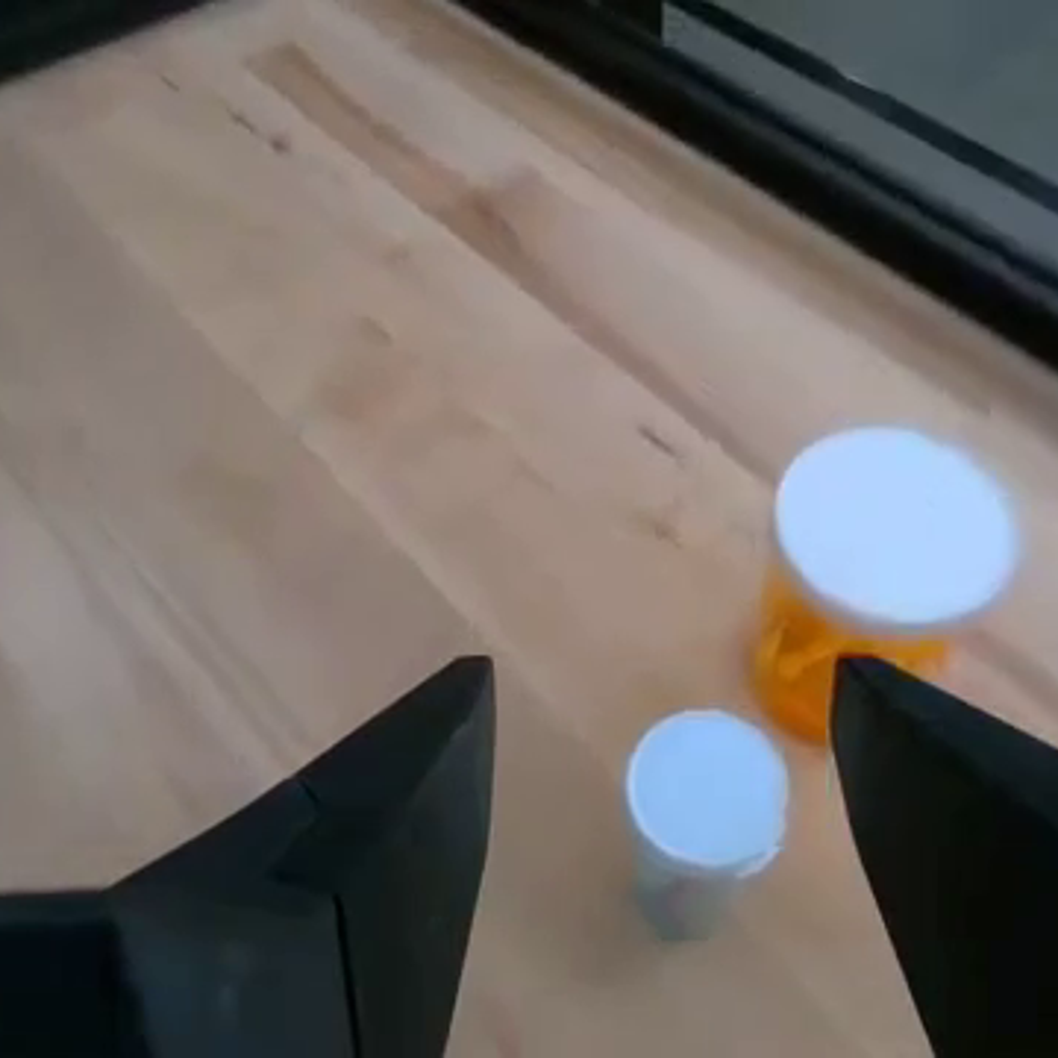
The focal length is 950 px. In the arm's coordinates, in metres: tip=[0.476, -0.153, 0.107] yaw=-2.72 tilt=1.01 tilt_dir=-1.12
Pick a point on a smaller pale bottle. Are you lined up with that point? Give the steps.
Smaller pale bottle: at (700, 818)
Going straight down, the gripper lands at: (668, 839)
Gap right in the image: about 0.006 m
Gap up in the image: about 0.003 m
Image right, in the arm's axes = (cos(yaw), sin(yaw)) = (cos(-2.72), sin(-2.72)) = (-0.912, -0.409)
Image up, in the arm's axes = (-sin(yaw), cos(yaw)) = (0.409, -0.912)
Move = gap right * image right + gap up * image up = 0.006 * (-0.912, -0.409) + 0.003 * (0.409, -0.912) = (-0.004, -0.005) m
Goal = tip + move = (0.476, -0.153) + (-0.004, -0.005) = (0.472, -0.158) m
Length of the move = sqrt((-0.004)^2 + (-0.005)^2) = 0.006 m
Lined up (within 0.02 m)? 0.006 < 0.02, so yes
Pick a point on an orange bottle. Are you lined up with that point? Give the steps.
Orange bottle: at (886, 601)
Going straight down, the gripper lands at: (668, 839)
Gap right in the image: about 0.040 m
Gap up in the image: about 0.039 m
Image right, in the arm's axes = (cos(yaw), sin(yaw)) = (cos(-2.72), sin(-2.72)) = (-0.912, -0.409)
Image up, in the arm's axes = (-sin(yaw), cos(yaw)) = (0.409, -0.912)
Move = gap right * image right + gap up * image up = 0.040 * (-0.912, -0.409) + 0.039 * (0.409, -0.912) = (-0.021, -0.052) m
Goal = tip + move = (0.476, -0.153) + (-0.021, -0.052) = (0.455, -0.205) m
Length of the move = sqrt((-0.021)^2 + (-0.052)^2) = 0.056 m
Lined up (within 0.02 m)? 0.056 >= 0.02, so no
